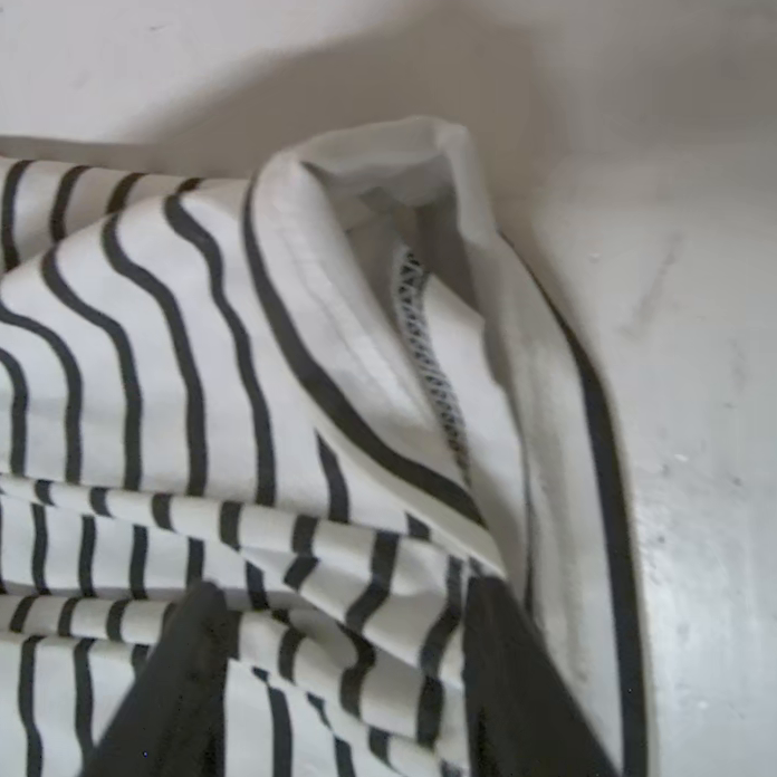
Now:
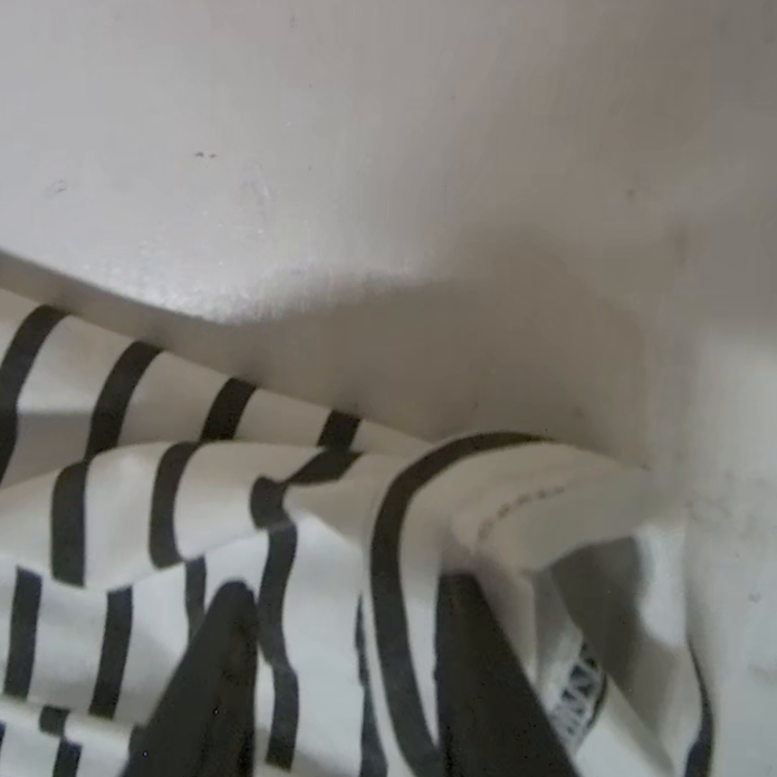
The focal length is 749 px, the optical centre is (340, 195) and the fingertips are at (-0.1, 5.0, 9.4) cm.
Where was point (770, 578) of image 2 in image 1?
[602, 236]
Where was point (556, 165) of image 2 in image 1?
out of view
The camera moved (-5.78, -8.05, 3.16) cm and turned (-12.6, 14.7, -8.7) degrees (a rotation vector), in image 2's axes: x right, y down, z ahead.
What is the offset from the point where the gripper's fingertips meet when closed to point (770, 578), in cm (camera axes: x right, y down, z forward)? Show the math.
In image 1: (602, 236)
Lens distortion: small
With the camera's turn undone = (602, 236) rotated by (12.6, -14.7, 8.7) degrees = (405, 95)
Parallax in y = 95 - 578 = -483 px
Pixels from centre = 95 - 195 = -100 px
Depth = (focal length · move down - pixels from centre · move ahead) / parallax = (749 · (-8.05) - (-100) · 3.16) / (-483) = (-6029.45 - (-316)) / (-483) = -5713.45 / (-483) = 11.8 cm
Right of the camera ≈ 6.8 cm
Down from the camera ≈ 5.7 cm
From the fingertips = (right, down, depth) - fingertips = (6.8, 5.7, 11.8) - (-0.1, 5.0, 9.4) = (6.9, 0.7, 2.4) cm
Would the fingertips close on that exact spot? no
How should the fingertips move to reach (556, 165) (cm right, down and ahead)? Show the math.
In image 1: out of view, so can't triangulate
Depth by eye ≈ 11.3 cm
Right of the camera = (x - centre x) · depth / focal length = (556 - 340) · 11.3 / 749 = 3.3 cm
Down from the camera = (y - centre y) · depth / focal length = (165 - 195) · 11.3 / 749 = -0.5 cm
From the fingertips = (right, down, depth) - fingertips = (3.3, -0.5, 11.3) - (-0.1, 5.0, 9.4) = (3.4, -5.5, 1.9) cm
Would the fingertips close on that exact spot? no
